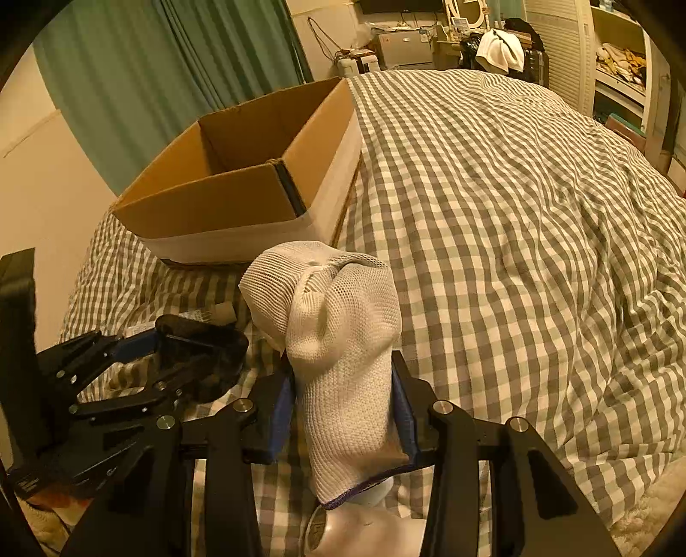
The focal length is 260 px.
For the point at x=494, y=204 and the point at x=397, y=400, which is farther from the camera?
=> the point at x=494, y=204
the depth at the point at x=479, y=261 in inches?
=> roughly 7.5 in
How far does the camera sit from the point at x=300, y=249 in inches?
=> roughly 4.6 in
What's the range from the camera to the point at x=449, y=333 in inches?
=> roughly 6.6 in
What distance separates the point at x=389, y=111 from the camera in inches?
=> roughly 14.0 in
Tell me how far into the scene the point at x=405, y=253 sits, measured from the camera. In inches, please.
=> roughly 8.1 in
